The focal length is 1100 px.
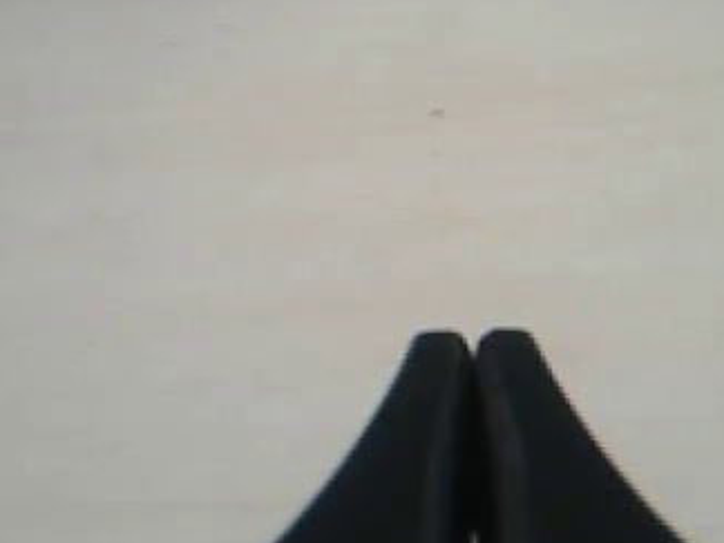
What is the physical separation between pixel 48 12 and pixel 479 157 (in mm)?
319

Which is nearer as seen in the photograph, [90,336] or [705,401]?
[705,401]

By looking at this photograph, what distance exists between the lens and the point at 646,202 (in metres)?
0.47

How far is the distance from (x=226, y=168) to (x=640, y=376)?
226 mm

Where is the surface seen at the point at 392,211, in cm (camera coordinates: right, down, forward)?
(1.3, -2.6, 48.2)

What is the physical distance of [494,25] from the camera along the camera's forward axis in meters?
0.61

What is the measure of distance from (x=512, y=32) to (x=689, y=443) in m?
0.31

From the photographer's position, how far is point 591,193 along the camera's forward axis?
0.48 metres

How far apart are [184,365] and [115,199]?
122 millimetres

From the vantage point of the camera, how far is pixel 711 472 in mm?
353

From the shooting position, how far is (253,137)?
54.4 cm

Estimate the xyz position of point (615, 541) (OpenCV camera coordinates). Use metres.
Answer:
(0.018, 0.018, 0.078)

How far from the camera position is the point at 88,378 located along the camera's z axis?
421 millimetres

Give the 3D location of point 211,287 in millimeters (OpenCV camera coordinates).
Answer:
(-60, 6, 455)

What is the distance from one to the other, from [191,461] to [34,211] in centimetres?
18.0

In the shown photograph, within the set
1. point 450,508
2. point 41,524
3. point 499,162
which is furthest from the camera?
point 499,162

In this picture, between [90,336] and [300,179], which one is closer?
[90,336]

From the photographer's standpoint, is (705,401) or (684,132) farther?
(684,132)

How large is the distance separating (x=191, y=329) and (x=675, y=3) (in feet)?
1.15

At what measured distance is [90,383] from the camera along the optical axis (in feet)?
1.37

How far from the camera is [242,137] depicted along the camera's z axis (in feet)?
1.79

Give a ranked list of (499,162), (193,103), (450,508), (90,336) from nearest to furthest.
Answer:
(450,508)
(90,336)
(499,162)
(193,103)

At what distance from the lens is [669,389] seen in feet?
1.25
